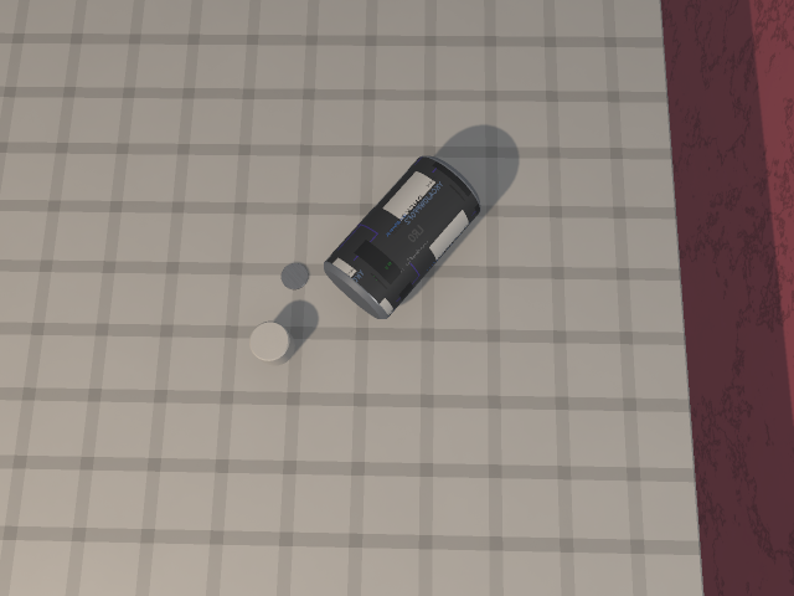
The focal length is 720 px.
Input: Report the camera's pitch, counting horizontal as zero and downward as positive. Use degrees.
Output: 77°.
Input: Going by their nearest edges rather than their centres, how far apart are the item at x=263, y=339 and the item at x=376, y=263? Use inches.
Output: 2 inches.
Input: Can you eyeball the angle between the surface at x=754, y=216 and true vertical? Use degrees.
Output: 0°.
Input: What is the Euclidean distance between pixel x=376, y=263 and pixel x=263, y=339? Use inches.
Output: 4 inches.
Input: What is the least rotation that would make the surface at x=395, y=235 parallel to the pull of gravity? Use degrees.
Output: 87°.
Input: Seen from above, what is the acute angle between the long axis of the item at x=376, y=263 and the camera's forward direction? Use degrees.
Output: 45°.
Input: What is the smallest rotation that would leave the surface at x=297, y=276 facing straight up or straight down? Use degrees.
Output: 0°.
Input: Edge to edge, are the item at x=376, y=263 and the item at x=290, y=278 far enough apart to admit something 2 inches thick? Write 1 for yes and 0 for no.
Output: 0
